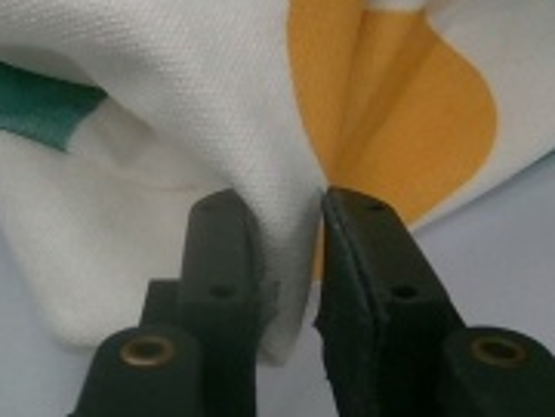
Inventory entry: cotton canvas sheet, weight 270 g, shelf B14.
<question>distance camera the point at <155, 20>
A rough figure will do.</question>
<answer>about 106 mm</answer>
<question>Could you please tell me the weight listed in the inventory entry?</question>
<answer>270 g</answer>
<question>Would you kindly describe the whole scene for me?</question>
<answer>Two dark gripper fingers are positioned around a fold of white woven fabric with orange and green printed areas. The fabric lies rumpled on a plain, pale greyish surface.</answer>
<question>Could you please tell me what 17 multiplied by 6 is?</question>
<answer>102</answer>
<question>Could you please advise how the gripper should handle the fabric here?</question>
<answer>Pinch a raised fold gently between the fingers and lift slowly so the fabric doesn't slip or snag.</answer>
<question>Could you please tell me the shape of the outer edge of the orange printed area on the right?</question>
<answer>Rounded and curved</answer>
